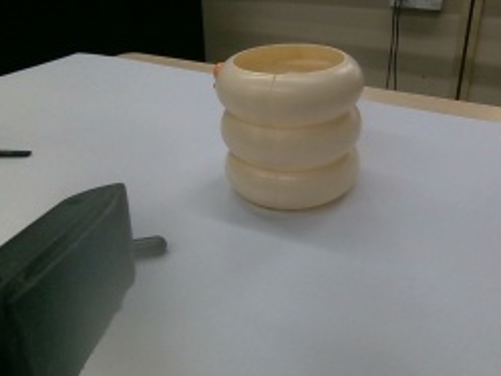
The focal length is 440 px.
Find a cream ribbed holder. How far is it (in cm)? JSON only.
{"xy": [288, 85], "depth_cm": 26.6}
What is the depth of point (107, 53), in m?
1.18
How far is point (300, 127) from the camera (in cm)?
27.9
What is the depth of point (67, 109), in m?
0.50
